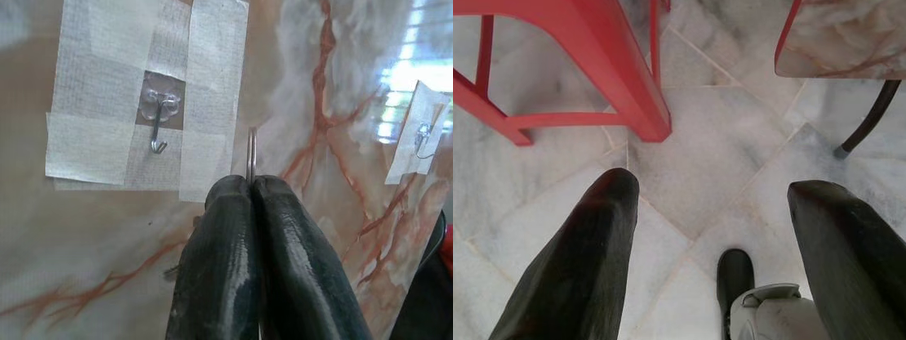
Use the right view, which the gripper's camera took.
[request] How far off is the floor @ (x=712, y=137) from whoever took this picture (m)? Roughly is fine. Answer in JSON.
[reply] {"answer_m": 0.67}
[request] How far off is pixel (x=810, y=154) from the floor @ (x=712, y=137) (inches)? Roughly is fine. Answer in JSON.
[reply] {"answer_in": 8}
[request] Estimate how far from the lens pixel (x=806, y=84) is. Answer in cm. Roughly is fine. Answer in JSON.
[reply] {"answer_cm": 67}
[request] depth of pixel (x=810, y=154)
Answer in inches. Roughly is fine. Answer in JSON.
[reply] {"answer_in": 26}
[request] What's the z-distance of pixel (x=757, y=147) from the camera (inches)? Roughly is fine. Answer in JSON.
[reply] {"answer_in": 26}
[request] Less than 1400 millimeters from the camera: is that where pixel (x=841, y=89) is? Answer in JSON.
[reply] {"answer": true}
